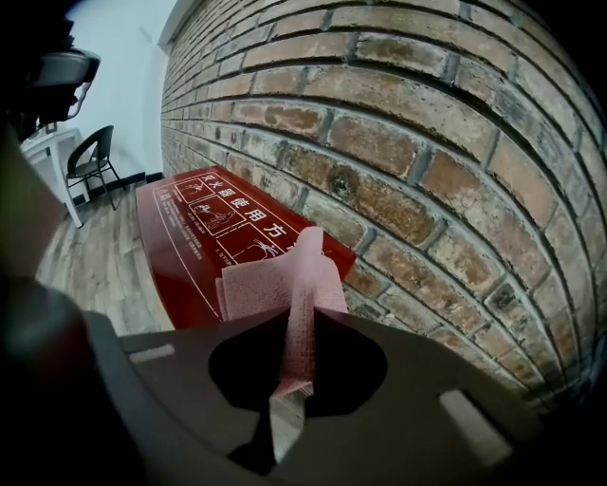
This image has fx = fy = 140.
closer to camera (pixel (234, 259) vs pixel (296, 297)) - pixel (296, 297)
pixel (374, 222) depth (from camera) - 6.8 inches
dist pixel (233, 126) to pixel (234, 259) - 12.1 inches
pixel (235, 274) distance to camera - 5.0 inches
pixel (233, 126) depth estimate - 9.9 inches
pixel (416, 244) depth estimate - 5.8 inches
